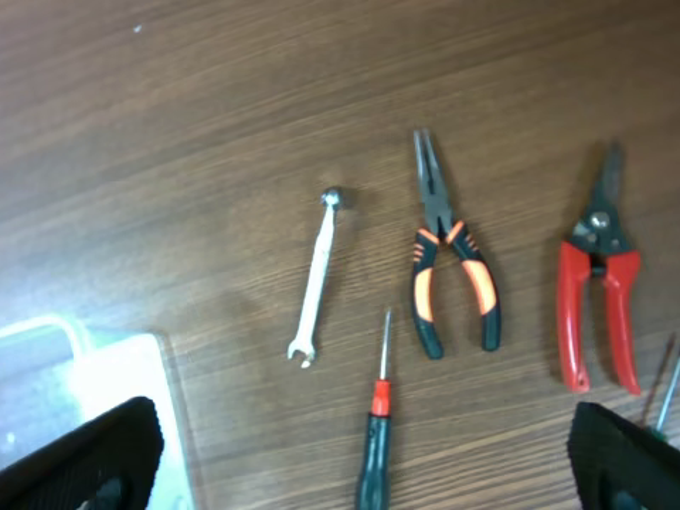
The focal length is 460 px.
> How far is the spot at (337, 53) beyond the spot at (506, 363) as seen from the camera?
about 58 mm
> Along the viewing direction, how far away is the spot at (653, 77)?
about 326 mm
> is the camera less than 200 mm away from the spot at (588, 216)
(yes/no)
no
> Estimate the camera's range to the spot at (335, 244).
about 347 mm
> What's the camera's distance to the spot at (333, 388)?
about 331 mm
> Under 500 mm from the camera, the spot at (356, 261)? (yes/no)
yes
